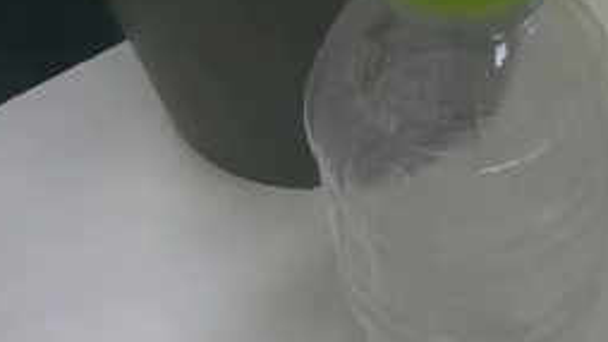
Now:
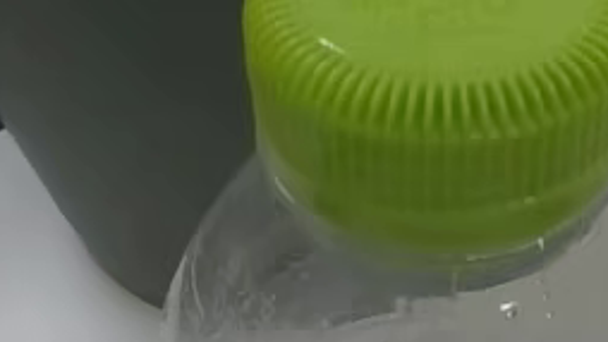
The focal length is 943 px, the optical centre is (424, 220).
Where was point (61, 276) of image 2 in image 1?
[161, 161]
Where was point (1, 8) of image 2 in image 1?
out of view
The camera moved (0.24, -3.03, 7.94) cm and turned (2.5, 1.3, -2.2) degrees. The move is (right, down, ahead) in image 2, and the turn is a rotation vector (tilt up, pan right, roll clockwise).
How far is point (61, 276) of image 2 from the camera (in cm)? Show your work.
Match in image 1: (161, 161)
Lens distortion: small
Corrected for the turn = (161, 161) rotated by (-2.5, -1.3, 2.2) degrees = (140, 191)
Disparity in y = 191 - 276 = -85 px
Pixels from centre = 191 - 220 = -29 px
Depth = (focal length * move down - pixels from centre * move ahead) / disparity = (943 * (-3.03) - (-29) * 7.94) / (-85) = (-2857.29 - (-230.26)) / (-85) = -2627.03 / (-85) = 30.9 cm
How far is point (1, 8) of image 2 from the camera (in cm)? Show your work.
Match in image 1: out of view, so can't triangulate
Depth by eye: about 19.7 cm
